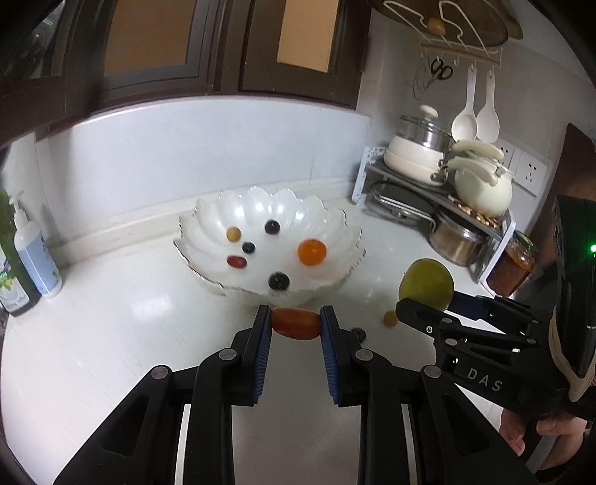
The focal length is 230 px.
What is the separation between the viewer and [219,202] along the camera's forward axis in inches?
15.72

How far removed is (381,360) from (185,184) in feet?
1.399

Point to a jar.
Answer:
(512,263)

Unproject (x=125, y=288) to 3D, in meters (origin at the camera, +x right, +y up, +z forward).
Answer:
(-0.263, -0.054, 0.280)

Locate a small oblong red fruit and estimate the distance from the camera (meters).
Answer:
(296,324), 0.113 meters

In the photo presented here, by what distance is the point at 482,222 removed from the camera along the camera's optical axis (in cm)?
35.9

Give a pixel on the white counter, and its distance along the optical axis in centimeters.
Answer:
(111,317), 23.5 centimeters

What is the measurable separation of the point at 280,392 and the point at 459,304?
194 mm

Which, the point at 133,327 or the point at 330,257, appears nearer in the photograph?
the point at 133,327

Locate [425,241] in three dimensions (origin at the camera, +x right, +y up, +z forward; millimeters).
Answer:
(330, 29, 516)

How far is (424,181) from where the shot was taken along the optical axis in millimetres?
445

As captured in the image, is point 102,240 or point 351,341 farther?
point 102,240

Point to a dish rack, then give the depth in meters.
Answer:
(439, 194), 0.435 meters

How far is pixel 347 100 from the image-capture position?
534 mm

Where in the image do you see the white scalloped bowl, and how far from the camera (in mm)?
[209, 213], 380 mm

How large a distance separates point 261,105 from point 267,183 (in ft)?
0.572

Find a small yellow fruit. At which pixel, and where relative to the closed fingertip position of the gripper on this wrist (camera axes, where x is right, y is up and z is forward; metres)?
(390, 318), offset (0.132, -0.056, 0.162)

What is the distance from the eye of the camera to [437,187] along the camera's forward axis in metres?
0.453

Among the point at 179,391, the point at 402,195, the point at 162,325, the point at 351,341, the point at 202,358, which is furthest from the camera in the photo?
the point at 402,195

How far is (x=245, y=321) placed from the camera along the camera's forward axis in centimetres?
28.0

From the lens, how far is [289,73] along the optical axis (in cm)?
40.7

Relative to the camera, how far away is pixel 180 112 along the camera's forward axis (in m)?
0.296

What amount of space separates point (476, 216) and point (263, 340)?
0.509 metres
